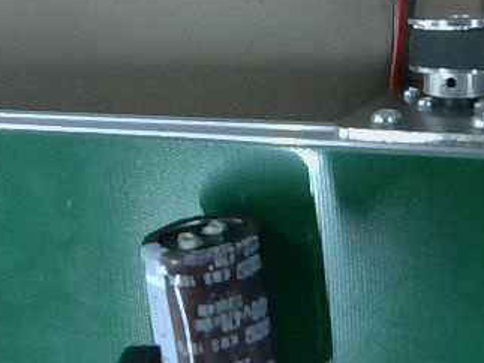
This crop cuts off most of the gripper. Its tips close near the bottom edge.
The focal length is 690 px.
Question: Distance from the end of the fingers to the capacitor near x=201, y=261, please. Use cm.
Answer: 4.5 cm

